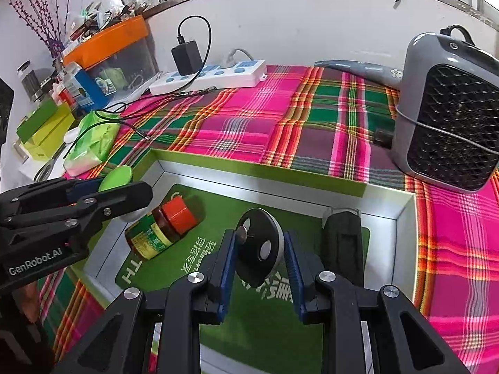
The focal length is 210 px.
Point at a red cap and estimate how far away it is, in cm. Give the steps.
Location: (181, 218)
Opposite edges: (169, 200), (189, 230)
Size in pixels = √((189 − 169)² + (230 − 200)²) = 36 px
Physical size ≈ 2.7 cm
Distance = focal length × physical size ÷ size in pixels = 210 × 2.7 ÷ 36 = 15.8 cm
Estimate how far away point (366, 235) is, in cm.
14.0
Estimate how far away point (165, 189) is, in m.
0.205
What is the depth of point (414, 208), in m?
0.110
